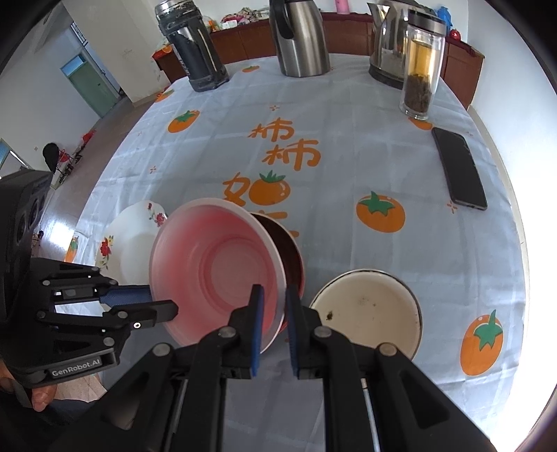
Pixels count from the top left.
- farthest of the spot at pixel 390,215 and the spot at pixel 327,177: the spot at pixel 327,177
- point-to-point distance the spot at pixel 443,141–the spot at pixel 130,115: 438.8 centimetres
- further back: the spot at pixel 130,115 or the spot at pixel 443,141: the spot at pixel 130,115
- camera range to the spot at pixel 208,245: 18.1 centimetres
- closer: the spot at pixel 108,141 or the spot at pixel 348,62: the spot at pixel 348,62
